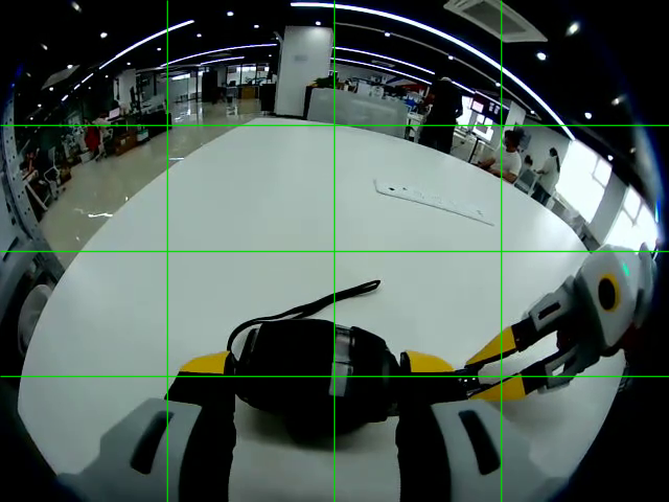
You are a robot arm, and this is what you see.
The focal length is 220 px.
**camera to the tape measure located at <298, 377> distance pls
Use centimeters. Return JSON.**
{"result_cm": 8.2}

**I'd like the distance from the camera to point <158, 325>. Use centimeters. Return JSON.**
{"result_cm": 16.3}

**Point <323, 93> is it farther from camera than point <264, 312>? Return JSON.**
{"result": true}

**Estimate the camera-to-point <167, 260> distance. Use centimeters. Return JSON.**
{"result_cm": 21.9}

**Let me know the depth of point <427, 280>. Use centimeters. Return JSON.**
{"result_cm": 25.1}

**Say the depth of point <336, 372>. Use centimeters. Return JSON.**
{"result_cm": 8.4}

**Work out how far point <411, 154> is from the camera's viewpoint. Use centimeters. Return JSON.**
{"result_cm": 66.7}

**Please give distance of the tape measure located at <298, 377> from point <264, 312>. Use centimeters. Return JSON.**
{"result_cm": 12.3}

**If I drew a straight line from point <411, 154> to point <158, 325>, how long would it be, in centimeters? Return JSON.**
{"result_cm": 80.1}

